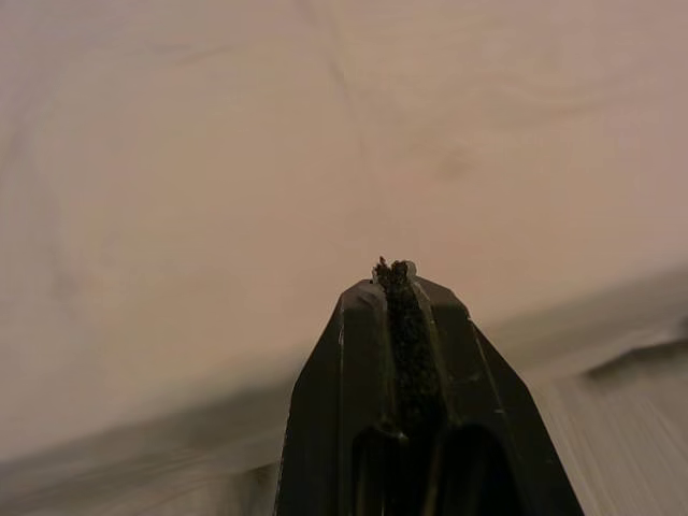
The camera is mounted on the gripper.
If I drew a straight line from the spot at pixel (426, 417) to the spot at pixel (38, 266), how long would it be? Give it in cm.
31.0
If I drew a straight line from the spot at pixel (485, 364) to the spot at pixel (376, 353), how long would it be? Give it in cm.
1.7
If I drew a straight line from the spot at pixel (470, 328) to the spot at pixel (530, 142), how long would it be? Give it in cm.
27.3
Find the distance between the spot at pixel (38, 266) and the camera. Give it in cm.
28.7
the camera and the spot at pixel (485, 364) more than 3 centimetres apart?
yep
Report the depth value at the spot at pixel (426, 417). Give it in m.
0.063
